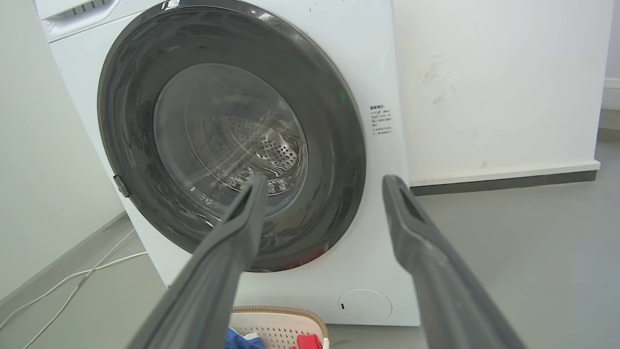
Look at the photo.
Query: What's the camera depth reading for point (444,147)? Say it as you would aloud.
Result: one hundred four centimetres
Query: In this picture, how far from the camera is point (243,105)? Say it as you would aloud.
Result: fifty-one centimetres
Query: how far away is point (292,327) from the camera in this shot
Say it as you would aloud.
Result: sixty centimetres
